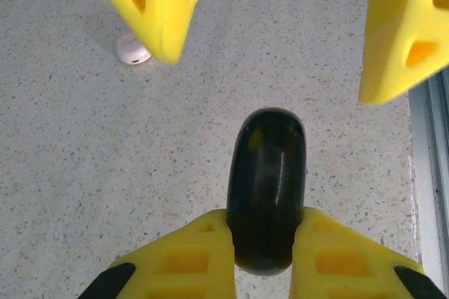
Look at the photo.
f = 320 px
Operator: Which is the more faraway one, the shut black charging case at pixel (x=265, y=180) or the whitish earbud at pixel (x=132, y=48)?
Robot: The whitish earbud.
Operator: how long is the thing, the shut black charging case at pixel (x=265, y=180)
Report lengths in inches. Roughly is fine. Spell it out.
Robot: Two inches.
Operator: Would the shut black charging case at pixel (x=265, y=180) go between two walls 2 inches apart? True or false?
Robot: True.
